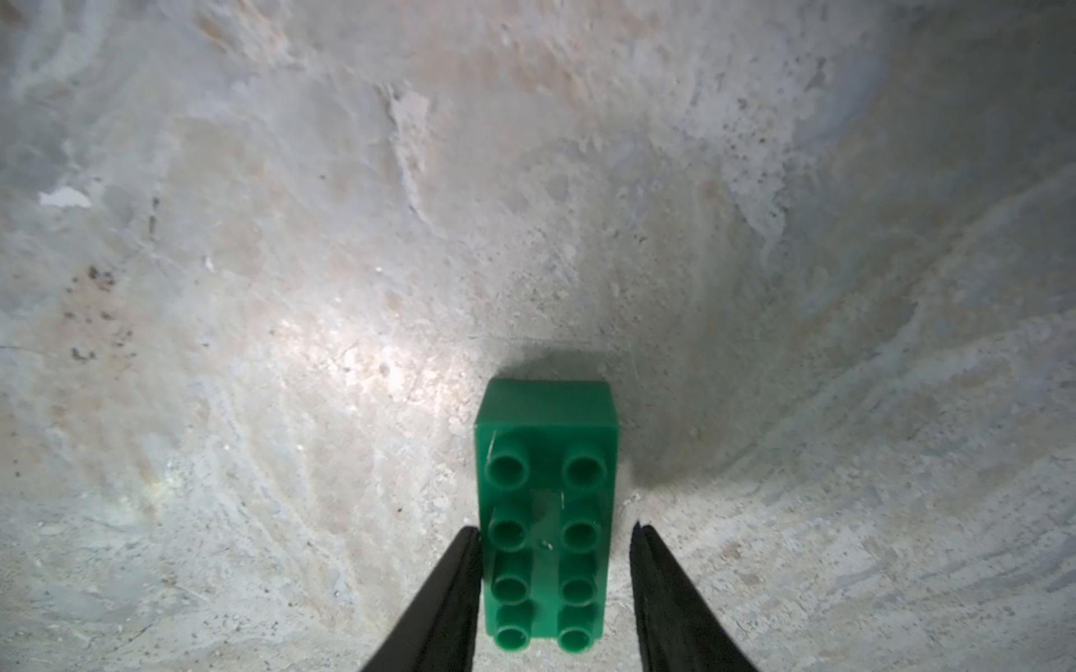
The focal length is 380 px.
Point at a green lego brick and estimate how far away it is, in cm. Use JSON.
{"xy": [543, 425], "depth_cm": 8.1}
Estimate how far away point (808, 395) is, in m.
0.099
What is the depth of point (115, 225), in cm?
8.7
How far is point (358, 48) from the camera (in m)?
0.075
